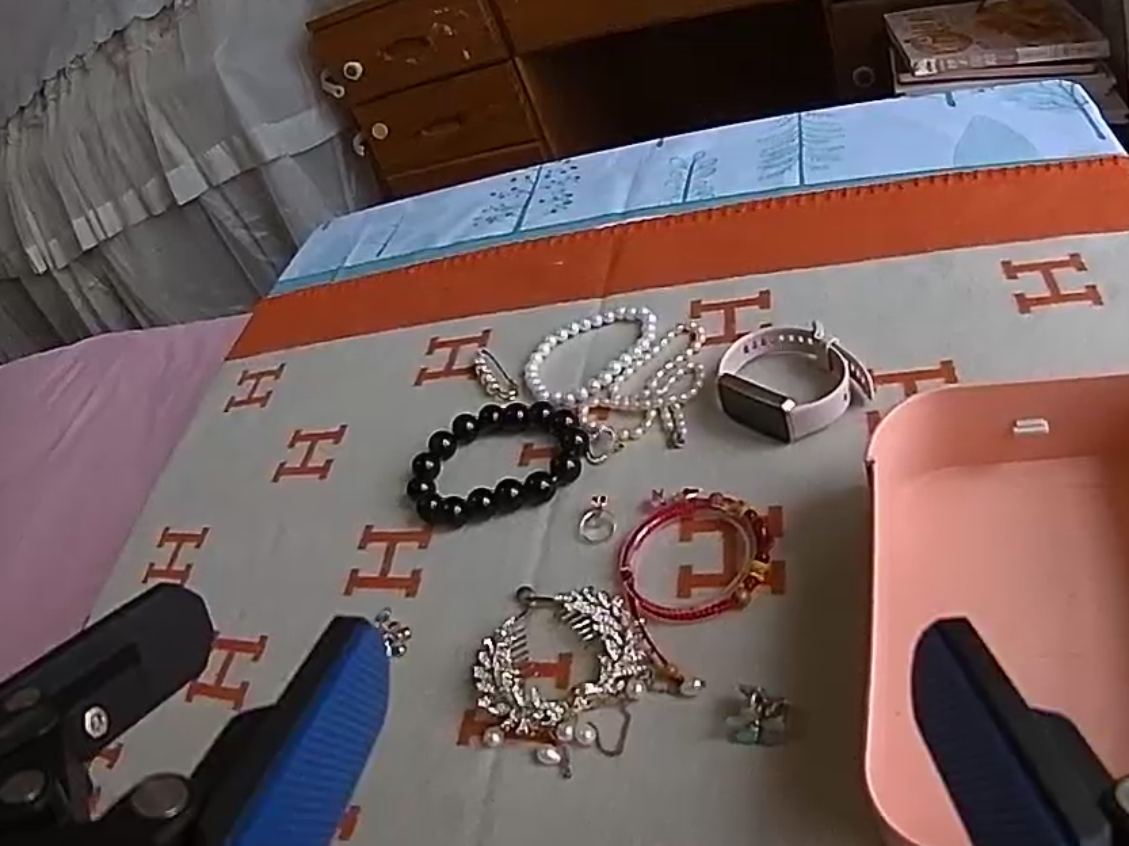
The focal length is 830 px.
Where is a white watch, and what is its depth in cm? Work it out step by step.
Pixel: (755, 404)
Endpoints: (724, 412), (847, 350)
Apparent size = sqrt((847 - 724)^2 + (412 - 350)^2) = 138 px
Real size ≈ 6.7 cm
Depth = focal length * real size / apparent size = 830 * 6.7 / 138 = 40.3 cm
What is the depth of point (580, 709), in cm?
31.1
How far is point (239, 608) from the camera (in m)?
0.41
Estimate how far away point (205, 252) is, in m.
1.51
